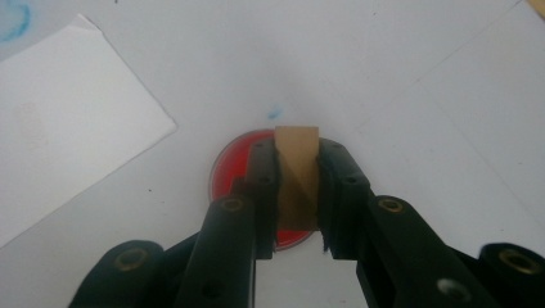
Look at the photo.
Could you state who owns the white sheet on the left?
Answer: The photo cannot show that.
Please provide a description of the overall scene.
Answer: A dark gripper holds a tan, wood-like block above a round red object on a pale surface. A white sheet lies to the left, and there are blue marks on the surface.
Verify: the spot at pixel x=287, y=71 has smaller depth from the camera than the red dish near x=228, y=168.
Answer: No.
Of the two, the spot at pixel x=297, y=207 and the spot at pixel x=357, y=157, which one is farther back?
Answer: The spot at pixel x=357, y=157.
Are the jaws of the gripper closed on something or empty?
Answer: The jaws are closed on a tan rectangular block.
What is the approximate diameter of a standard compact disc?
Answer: A standard compact disc is approximately 12 centimetres in diameter.
